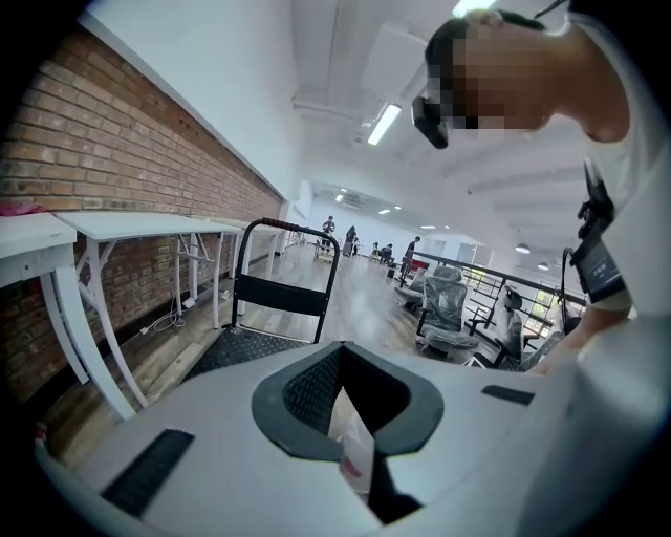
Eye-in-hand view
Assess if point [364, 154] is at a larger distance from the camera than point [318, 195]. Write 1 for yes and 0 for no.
0

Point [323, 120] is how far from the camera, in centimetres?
approx. 248 cm

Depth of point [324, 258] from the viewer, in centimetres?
approx. 466 cm

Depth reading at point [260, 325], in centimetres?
approx. 117 cm

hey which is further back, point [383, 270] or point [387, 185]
point [383, 270]

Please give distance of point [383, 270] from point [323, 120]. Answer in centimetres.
approx. 418 cm

